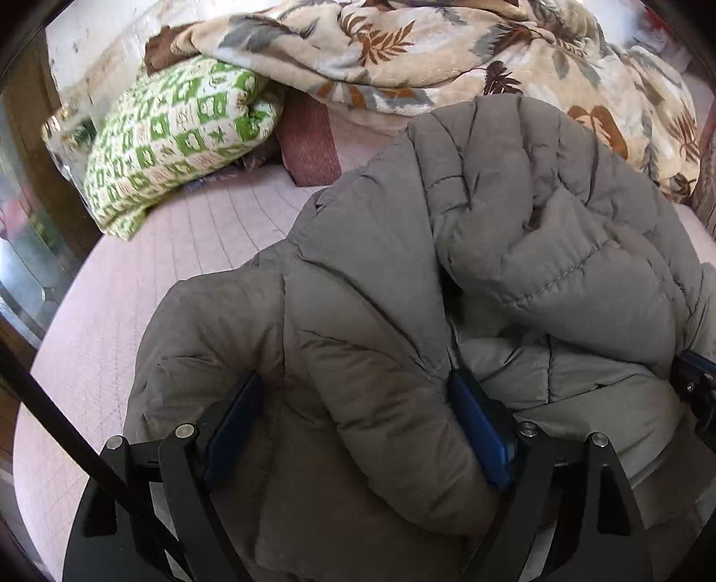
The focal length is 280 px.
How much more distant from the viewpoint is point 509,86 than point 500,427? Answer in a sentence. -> Relative to point 500,427, point 509,86 is further back by 158 mm.
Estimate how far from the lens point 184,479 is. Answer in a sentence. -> The distance between the lens and point 184,479 is 48 mm.
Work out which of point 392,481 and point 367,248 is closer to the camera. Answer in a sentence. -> Comparing point 392,481 with point 367,248, the nearer to the camera is point 392,481.
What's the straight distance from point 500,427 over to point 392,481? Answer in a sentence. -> The straight-line distance between point 500,427 and point 392,481 is 37 mm.
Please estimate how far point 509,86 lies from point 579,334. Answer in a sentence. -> distance from point 509,86 to point 579,334 is roughly 345 mm
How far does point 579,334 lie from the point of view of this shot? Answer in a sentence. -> Point 579,334 sits 65 mm from the camera.
